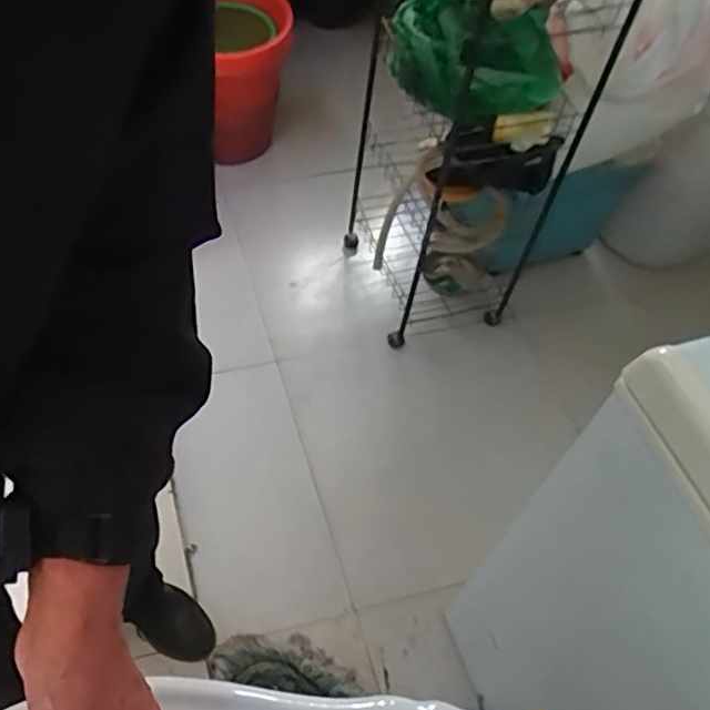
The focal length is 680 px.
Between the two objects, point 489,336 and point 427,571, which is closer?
point 427,571

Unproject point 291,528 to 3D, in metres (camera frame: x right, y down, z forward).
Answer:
(-0.130, 0.349, 1.319)

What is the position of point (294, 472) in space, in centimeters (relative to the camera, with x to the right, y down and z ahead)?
(-13.0, 24.9, 140.0)

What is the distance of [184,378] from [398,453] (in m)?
1.098

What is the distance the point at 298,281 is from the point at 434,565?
0.749 m

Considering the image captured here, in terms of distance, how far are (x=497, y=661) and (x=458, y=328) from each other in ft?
2.491

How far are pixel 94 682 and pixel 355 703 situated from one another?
22.0cm

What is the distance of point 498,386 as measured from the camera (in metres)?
1.491

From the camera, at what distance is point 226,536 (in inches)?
50.65

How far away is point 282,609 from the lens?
1.215 m

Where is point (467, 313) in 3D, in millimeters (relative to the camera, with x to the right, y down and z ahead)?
(240, -82, 1543)

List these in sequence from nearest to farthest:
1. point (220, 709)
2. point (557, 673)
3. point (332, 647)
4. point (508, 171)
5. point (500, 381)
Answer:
point (220, 709)
point (557, 673)
point (332, 647)
point (508, 171)
point (500, 381)

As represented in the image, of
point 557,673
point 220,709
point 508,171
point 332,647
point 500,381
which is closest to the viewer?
point 220,709

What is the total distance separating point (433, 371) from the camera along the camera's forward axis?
5.094 ft

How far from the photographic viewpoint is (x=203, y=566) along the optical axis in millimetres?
1236

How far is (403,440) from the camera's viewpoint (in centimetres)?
145.2

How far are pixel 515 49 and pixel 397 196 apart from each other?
1.056 feet

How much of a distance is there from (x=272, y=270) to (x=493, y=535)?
0.808m

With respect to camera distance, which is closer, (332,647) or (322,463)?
(332,647)

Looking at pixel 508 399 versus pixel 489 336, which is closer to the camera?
pixel 508 399

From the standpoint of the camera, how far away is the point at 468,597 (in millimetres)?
1222

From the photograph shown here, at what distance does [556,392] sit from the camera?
56.07 inches

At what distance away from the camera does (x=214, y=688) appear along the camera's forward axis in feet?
1.492
